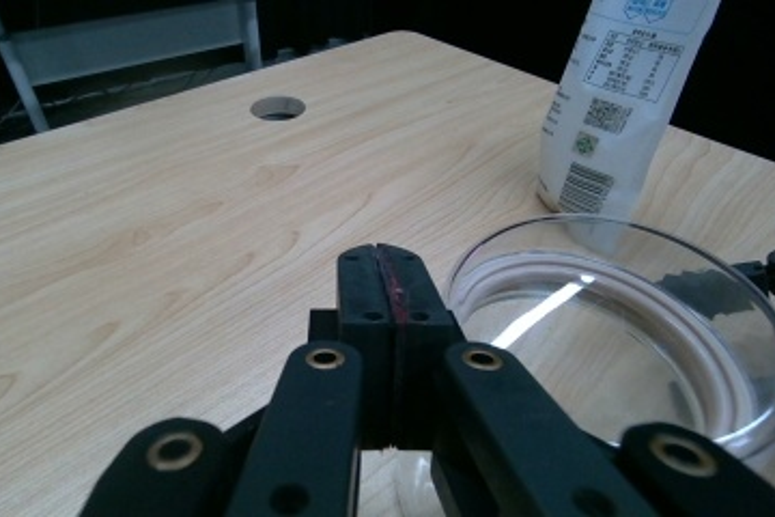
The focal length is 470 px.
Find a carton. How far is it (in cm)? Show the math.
Pixel: (614, 98)
Endpoints: (562, 74), (667, 118)
Span in the image = √((667 − 562)² + (118 − 74)²) = 114 px
Real span ≈ 6.0 cm
Distance = focal length × real span ÷ span in the image = 470 × 6.0 ÷ 114 = 24.7 cm
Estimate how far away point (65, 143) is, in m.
0.37
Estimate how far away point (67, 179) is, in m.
0.34
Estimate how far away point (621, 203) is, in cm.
26.8
